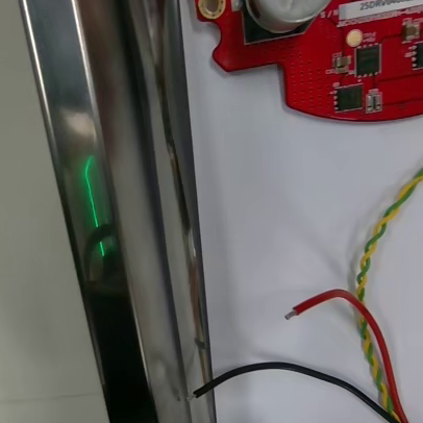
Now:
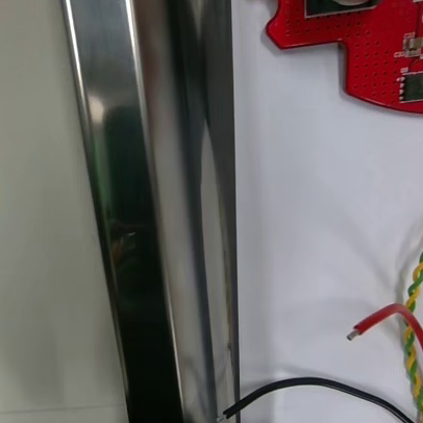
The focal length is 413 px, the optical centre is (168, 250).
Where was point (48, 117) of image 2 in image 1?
[33, 139]
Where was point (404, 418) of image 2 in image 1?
[366, 399]
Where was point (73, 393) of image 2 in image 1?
[66, 382]
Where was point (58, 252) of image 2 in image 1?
[47, 256]
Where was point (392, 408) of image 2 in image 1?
[354, 390]
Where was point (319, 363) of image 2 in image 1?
[284, 348]
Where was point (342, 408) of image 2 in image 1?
[309, 391]
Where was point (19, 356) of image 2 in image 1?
[17, 350]
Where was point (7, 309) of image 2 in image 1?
[6, 308]
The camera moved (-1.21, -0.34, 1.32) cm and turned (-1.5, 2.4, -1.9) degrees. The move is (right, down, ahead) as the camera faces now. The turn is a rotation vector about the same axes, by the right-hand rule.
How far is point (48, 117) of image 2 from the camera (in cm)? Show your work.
Same point in image 1: (33, 139)
Lens distortion: small
Corrected for the turn = (33, 139) rotated by (1.5, -2.4, 1.9) degrees = (17, 121)
Shift in x = 17 - 48 = -31 px
Pixels from centre = 17 - 168 = -151 px
Depth = (focal length * move right - pixels from centre * move ahead) / shift = (413 * (-1.21) - (-151) * 1.32) / (-31) = (-499.73 - (-199.32)) / (-31) = -300.41 / (-31) = 9.7 cm
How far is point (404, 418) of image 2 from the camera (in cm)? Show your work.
Same point in image 1: (366, 399)
Lens distortion: small
Corrected for the turn = (366, 399) rotated by (1.5, -2.4, 1.9) degrees = (339, 390)
Shift in x = 339 - 404 = -65 px
Pixels from centre = 339 - 168 = 171 px
Depth = (focal length * move right - pixels from centre * move ahead) / shift = (413 * (-1.21) - 171 * 1.32) / (-65) = (-499.73 - 225.72) / (-65) = -725.45 / (-65) = 11.2 cm
